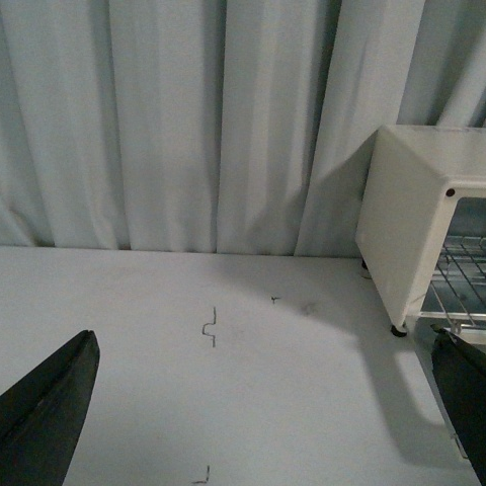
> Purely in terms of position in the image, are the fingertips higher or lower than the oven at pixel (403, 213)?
lower
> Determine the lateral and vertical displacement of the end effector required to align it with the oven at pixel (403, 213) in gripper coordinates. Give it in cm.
18.5cm right / 11.1cm down
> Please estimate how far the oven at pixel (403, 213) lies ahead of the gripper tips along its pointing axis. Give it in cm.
31.0cm
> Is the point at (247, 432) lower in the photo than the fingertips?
yes
